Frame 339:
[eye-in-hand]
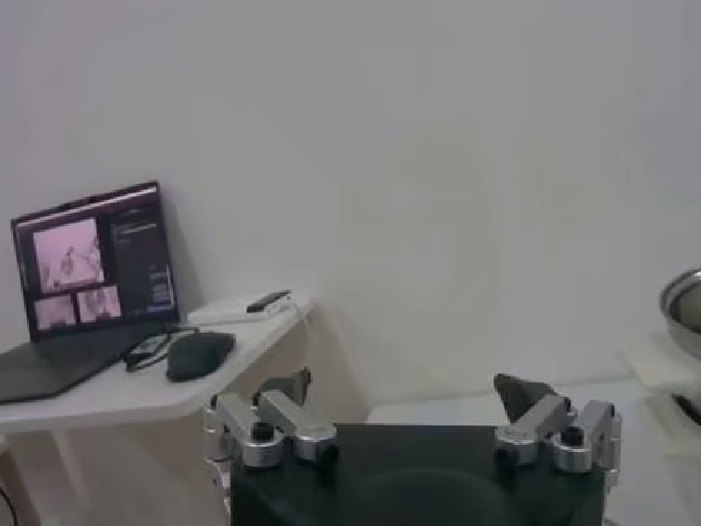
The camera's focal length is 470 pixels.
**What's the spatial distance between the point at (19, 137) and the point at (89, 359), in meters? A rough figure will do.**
0.49

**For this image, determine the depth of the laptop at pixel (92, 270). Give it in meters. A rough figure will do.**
0.89

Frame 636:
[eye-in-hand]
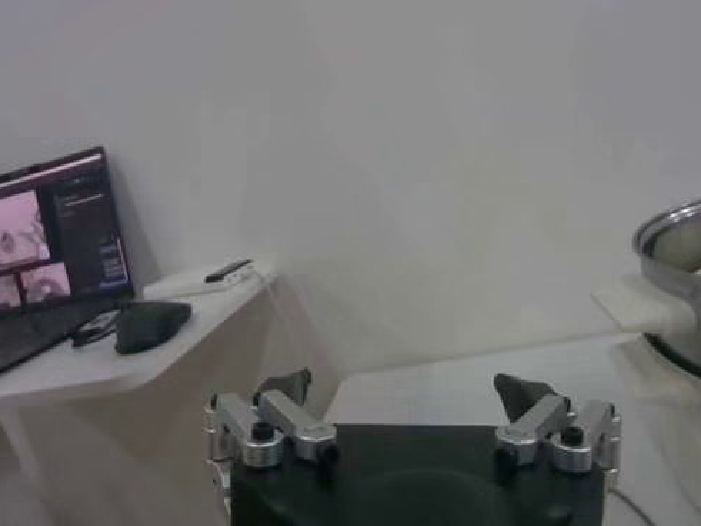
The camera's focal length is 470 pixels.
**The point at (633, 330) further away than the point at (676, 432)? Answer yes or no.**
No

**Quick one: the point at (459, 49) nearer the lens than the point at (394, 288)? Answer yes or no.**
Yes

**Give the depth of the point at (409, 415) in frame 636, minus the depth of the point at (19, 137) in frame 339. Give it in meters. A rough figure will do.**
-0.31

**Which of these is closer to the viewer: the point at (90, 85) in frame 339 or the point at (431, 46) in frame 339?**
point at (431, 46) in frame 339

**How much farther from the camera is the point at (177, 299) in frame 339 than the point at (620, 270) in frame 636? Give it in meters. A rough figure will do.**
0.21

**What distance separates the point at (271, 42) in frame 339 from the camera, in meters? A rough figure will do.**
0.74

